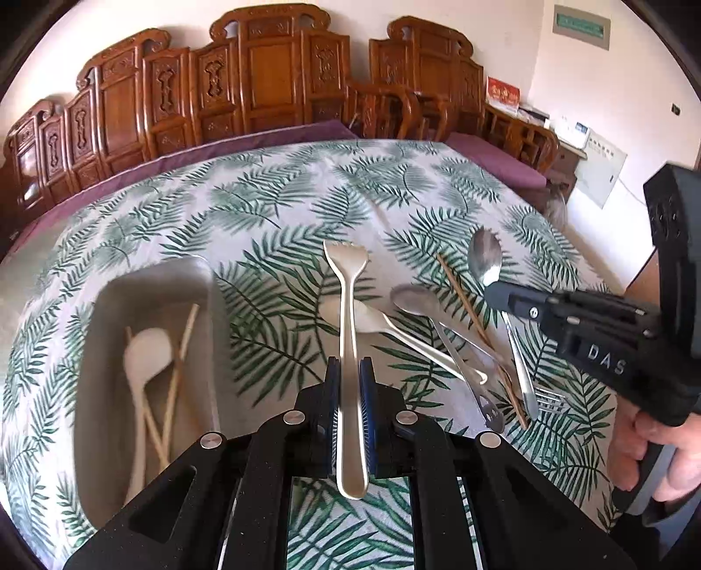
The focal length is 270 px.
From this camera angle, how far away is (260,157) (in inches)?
18.00

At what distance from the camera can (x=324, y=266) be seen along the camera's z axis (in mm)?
266

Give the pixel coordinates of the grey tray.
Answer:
(110,303)

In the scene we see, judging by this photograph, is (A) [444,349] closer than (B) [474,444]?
No

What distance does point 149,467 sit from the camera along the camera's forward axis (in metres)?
0.127

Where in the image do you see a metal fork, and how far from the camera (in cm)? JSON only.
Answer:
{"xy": [548, 401], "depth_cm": 18.2}

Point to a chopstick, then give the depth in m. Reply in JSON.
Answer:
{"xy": [469, 307], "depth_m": 0.242}

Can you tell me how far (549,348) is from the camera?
8.66 inches

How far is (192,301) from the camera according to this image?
8.59 inches

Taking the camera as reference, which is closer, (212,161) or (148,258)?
(148,258)

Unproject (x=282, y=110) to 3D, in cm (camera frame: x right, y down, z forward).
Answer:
(-28.6, -79.3, 91.3)

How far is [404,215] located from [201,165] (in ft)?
1.358

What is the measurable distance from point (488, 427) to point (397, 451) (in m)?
0.145

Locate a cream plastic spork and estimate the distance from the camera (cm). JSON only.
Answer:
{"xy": [347, 307], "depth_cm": 14.5}

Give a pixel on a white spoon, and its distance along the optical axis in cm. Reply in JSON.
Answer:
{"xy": [145, 351], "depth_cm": 16.6}

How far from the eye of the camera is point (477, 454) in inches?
2.40

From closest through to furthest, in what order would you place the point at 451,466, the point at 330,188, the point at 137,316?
1. the point at 451,466
2. the point at 137,316
3. the point at 330,188

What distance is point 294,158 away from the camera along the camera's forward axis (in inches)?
17.91

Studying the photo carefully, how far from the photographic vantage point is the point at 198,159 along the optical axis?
738 mm

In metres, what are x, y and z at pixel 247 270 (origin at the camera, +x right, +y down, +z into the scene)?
(-0.104, -0.029, 0.259)

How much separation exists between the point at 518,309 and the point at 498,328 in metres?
0.109

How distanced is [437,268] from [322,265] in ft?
0.403

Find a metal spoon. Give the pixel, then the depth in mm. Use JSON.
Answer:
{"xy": [412, 301], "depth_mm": 246}
